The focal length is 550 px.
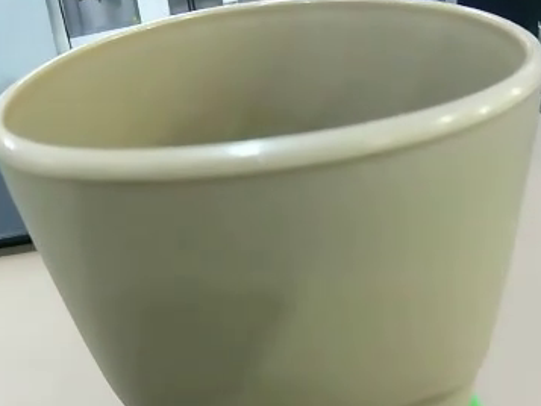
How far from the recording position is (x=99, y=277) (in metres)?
0.06

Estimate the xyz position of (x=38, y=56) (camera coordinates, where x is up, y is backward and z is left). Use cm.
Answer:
(115.9, -396.6, 181.6)

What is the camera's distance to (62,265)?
0.211 ft

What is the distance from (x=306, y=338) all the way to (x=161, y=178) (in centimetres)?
2.5

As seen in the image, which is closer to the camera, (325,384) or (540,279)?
(325,384)

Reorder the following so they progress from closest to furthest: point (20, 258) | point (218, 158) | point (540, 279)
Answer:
point (218, 158)
point (540, 279)
point (20, 258)

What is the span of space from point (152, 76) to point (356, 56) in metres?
0.04

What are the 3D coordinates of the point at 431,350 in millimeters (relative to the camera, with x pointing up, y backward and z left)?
(-20, -69, -21)

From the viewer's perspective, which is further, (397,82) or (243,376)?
(397,82)

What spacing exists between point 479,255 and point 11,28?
4.47 m

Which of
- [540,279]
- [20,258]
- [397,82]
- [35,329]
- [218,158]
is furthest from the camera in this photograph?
[20,258]

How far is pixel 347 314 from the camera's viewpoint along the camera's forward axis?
0.06 m

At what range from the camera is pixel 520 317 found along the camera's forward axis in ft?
0.77

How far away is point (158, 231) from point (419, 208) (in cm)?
2.7

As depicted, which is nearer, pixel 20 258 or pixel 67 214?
pixel 67 214

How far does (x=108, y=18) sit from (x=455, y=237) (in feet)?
14.03

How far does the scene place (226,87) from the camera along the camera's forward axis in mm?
115

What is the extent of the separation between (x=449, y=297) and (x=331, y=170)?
0.084 ft

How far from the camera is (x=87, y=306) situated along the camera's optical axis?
0.220ft

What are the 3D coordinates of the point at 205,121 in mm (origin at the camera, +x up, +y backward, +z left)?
(17, -116, 14)

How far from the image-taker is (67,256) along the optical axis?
0.204ft

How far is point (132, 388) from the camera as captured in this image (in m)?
0.08

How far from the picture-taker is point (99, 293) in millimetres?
63
